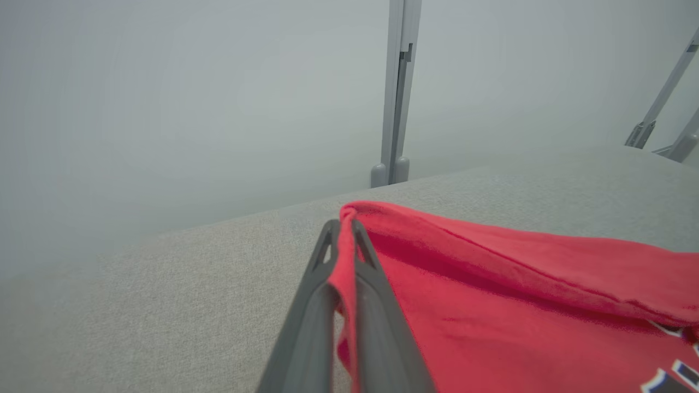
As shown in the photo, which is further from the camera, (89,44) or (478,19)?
(478,19)

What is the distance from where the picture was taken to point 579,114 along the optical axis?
0.801 m

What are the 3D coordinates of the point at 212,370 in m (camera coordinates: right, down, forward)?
(-0.099, 0.118, 0.190)

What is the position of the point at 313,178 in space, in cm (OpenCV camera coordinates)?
(-8.6, -7.2, 65.0)

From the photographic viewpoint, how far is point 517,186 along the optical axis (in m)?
0.369

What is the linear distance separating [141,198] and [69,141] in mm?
152

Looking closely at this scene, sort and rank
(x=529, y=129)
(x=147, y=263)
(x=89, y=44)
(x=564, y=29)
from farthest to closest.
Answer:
(x=529, y=129)
(x=564, y=29)
(x=89, y=44)
(x=147, y=263)

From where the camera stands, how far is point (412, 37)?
537 millimetres

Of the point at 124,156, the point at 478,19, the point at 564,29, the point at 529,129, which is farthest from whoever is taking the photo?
the point at 529,129

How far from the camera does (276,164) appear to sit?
0.599 metres

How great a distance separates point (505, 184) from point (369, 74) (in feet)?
1.130

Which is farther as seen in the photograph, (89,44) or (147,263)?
(89,44)

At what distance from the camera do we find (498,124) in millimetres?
735

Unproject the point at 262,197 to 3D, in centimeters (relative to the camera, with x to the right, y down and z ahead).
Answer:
(-20.5, -2.5, 63.7)

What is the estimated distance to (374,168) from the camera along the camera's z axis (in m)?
0.692

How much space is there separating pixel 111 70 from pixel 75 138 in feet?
0.474

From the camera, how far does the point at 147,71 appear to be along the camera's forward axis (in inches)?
16.84

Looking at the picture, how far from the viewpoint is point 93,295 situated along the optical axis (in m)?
0.255

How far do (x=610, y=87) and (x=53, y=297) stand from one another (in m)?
1.294

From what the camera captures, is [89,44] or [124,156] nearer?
[89,44]

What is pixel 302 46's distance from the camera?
0.479 m

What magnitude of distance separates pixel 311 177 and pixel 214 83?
0.894ft

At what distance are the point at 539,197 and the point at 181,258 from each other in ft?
1.435
